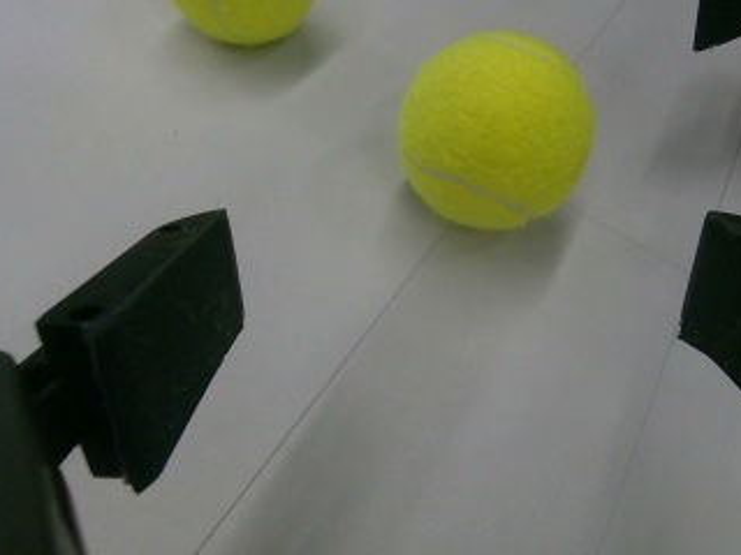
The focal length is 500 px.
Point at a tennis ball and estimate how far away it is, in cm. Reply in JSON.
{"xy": [496, 112], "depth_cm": 14.6}
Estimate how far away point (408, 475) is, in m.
0.143
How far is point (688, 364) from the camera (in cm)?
17.9
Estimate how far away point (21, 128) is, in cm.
18.4
